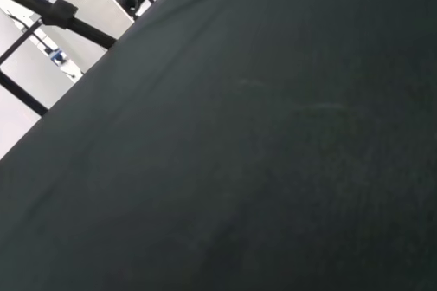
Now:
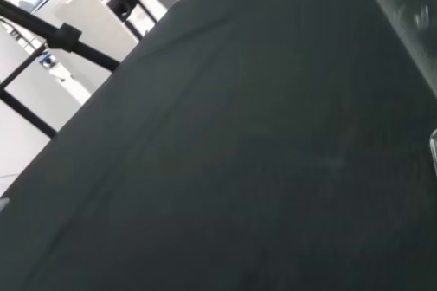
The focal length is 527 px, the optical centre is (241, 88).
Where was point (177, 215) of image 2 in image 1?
[159, 174]
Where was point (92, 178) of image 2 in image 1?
[77, 148]
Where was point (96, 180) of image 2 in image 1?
[81, 149]
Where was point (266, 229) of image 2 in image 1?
[253, 179]
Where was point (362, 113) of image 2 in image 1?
[364, 54]
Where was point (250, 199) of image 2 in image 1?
[237, 151]
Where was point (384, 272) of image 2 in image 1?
[385, 213]
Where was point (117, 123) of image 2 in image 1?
[107, 94]
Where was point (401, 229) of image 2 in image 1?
[407, 166]
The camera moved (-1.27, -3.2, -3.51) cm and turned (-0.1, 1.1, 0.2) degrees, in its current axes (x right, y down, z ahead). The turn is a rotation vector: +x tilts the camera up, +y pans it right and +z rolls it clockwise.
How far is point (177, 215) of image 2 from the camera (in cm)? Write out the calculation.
Match in image 1: (159, 174)
Lens distortion: small
Without the rotation = (159, 174) rotated by (0.1, -1.1, -0.2) degrees = (149, 174)
Shift in y = 174 - 215 = -41 px
Pixels from centre = 174 - 88 = 86 px
Depth = (focal length * move down - pixels from centre * move ahead) / shift = (527 * (-3.2) - 86 * (-3.51)) / (-41) = (-1686.4 - (-301.86)) / (-41) = -1384.54 / (-41) = 33.8 cm
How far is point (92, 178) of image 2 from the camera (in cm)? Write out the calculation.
Match in image 1: (77, 148)
Lens distortion: small
Without the rotation = (77, 148) rotated by (0.1, -1.1, -0.2) degrees = (66, 148)
Shift in y = 148 - 178 = -30 px
Pixels from centre = 148 - 88 = 60 px
Depth = (focal length * move down - pixels from centre * move ahead) / shift = (527 * (-3.2) - 60 * (-3.51)) / (-30) = (-1686.4 - (-210.6)) / (-30) = -1475.8 / (-30) = 49.2 cm
